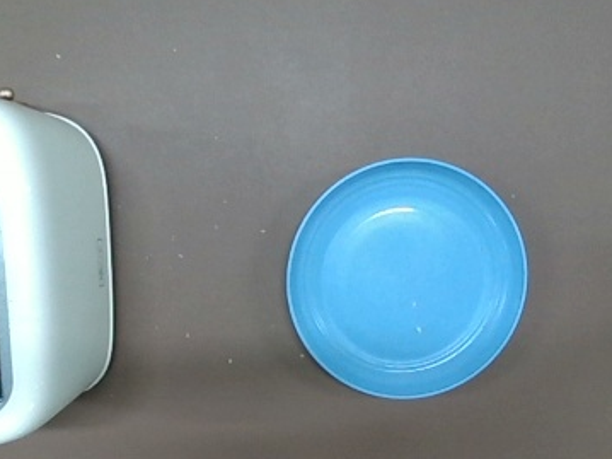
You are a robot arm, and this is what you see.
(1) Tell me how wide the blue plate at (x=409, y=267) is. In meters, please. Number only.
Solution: 0.20
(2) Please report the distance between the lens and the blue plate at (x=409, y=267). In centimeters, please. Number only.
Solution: 56
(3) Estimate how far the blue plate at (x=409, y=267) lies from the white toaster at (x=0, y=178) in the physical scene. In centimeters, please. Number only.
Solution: 32
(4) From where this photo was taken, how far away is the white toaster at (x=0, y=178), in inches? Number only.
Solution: 15
